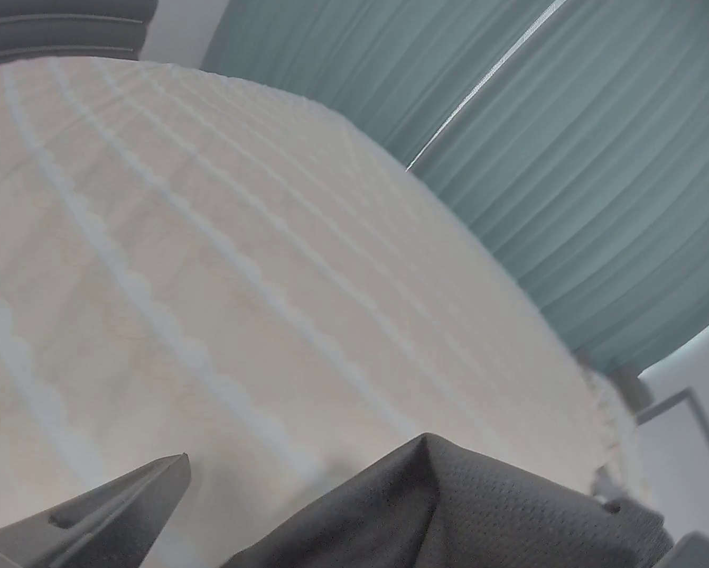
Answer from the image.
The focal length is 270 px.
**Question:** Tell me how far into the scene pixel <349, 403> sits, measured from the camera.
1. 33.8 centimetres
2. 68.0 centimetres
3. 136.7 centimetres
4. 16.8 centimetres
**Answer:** 4.

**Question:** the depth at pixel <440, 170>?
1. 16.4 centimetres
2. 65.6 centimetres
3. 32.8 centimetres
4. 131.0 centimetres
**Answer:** 4.

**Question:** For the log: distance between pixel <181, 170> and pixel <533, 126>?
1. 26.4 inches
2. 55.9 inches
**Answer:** 2.

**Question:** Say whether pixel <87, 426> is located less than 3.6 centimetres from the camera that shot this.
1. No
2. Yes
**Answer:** 1.

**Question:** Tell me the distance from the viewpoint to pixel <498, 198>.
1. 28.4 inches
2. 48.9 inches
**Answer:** 2.

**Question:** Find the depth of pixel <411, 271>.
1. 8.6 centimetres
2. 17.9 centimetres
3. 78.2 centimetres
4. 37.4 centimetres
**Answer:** 4.

